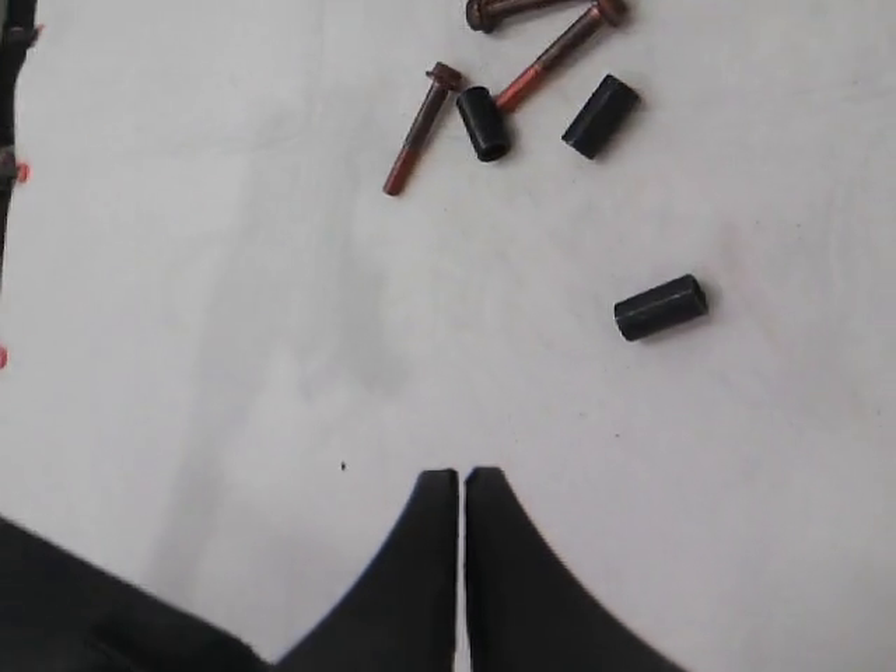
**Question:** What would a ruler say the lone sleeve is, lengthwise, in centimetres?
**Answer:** 3.6 centimetres

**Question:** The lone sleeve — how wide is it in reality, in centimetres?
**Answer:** 1.7 centimetres

